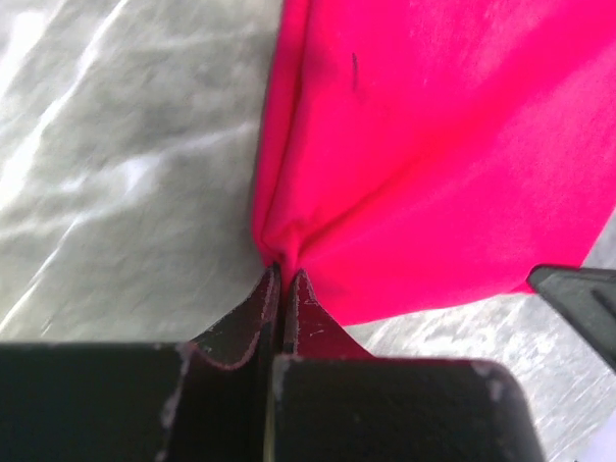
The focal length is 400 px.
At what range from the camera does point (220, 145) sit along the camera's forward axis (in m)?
0.13

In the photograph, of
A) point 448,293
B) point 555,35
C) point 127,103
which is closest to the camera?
point 127,103

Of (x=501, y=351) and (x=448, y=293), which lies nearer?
(x=448, y=293)

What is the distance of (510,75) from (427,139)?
0.151ft

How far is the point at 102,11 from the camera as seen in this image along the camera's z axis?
10.0 centimetres

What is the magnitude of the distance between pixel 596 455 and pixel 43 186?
0.80 meters

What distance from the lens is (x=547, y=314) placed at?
314 millimetres

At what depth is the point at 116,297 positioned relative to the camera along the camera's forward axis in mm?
136

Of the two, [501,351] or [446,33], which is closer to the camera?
[446,33]

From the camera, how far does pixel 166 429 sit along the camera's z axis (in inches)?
1.32

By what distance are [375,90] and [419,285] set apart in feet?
0.34

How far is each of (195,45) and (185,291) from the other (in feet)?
0.28

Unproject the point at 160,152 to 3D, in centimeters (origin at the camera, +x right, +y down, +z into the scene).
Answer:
(-4.5, -2.4, 12.2)

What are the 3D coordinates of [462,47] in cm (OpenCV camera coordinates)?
(5.8, -6.9, 15.0)

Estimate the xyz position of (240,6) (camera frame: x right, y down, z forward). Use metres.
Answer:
(-0.020, -0.065, 0.115)

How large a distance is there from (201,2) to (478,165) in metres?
0.13

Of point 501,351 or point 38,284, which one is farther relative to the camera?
point 501,351

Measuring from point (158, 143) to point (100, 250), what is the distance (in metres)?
0.04

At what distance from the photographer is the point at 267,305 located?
0.10m

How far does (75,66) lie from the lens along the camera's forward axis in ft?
0.34

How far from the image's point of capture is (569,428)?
498 mm

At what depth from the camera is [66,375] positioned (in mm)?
32

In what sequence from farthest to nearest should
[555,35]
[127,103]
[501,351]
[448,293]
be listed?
[501,351] → [448,293] → [555,35] → [127,103]
